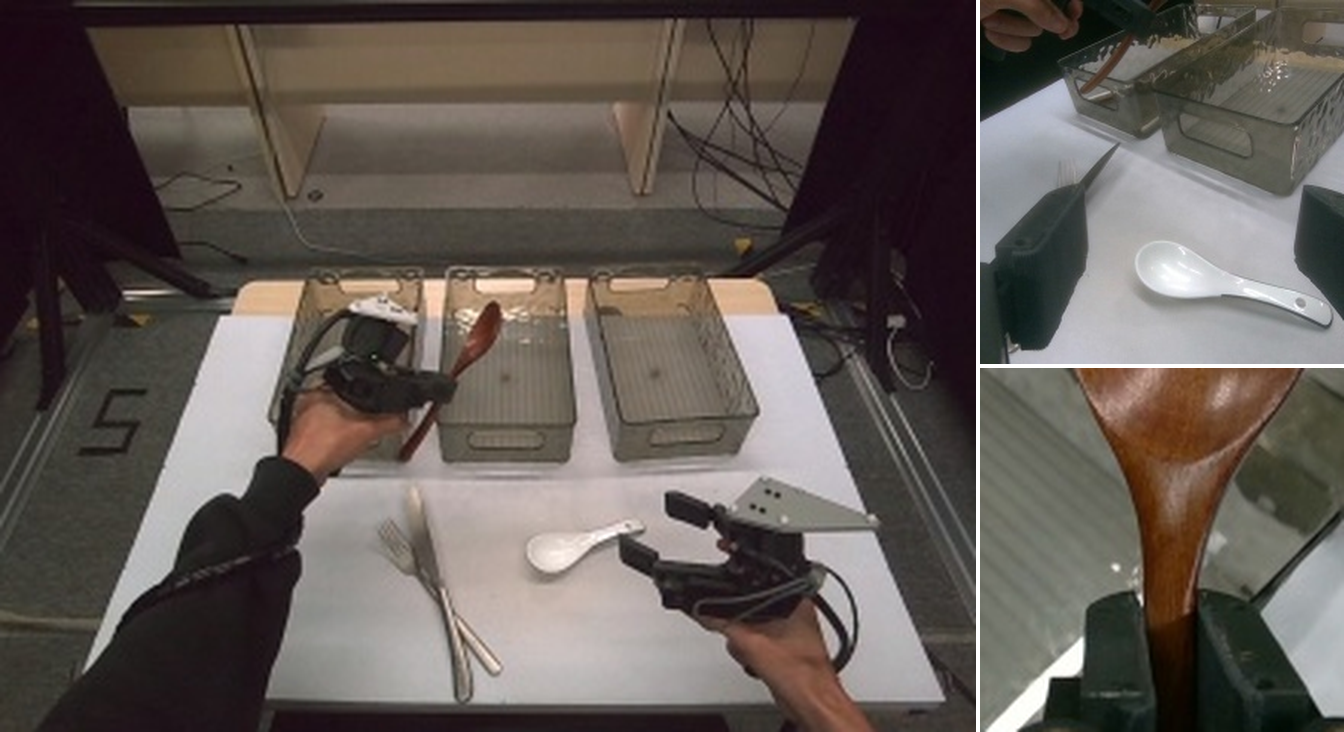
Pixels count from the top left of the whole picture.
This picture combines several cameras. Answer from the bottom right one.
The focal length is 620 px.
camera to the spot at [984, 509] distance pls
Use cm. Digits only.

28.0

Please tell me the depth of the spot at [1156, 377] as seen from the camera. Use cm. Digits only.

8.4

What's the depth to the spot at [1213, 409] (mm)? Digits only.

83

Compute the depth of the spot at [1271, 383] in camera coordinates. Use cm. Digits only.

8.4

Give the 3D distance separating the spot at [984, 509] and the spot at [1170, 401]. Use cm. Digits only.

21.3

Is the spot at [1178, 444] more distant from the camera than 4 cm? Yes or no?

yes

